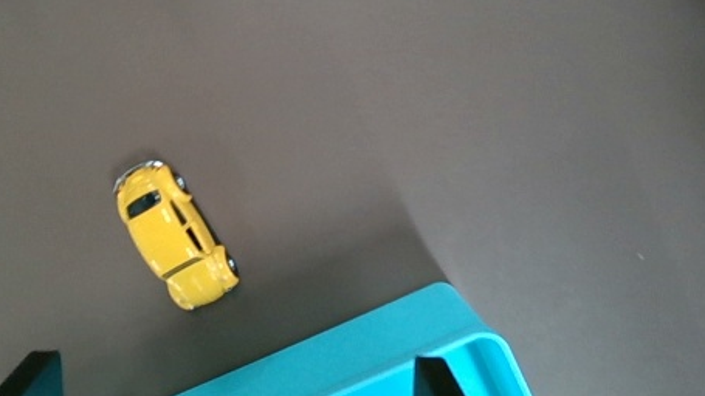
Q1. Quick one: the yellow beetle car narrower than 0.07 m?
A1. Yes

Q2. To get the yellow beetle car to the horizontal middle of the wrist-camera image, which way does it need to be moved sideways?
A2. Right

